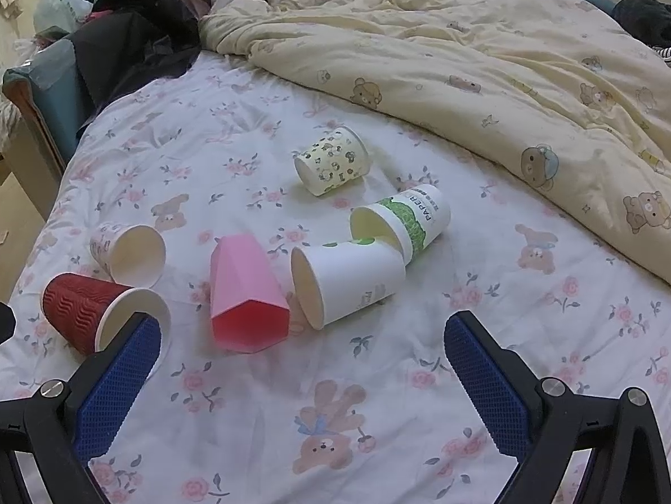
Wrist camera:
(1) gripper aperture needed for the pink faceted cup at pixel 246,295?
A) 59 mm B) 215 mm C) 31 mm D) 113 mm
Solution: A
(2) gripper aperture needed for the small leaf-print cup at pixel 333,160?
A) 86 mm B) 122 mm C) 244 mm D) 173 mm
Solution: A
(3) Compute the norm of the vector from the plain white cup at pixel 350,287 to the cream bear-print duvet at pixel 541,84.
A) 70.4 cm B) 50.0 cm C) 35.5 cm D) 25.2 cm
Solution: B
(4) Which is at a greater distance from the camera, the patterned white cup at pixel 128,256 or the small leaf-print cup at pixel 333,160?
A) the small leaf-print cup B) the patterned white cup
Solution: A
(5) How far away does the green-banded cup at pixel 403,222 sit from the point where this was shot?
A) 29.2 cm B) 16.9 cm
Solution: A
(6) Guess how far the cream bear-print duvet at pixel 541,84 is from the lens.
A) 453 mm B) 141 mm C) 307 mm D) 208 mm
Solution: A
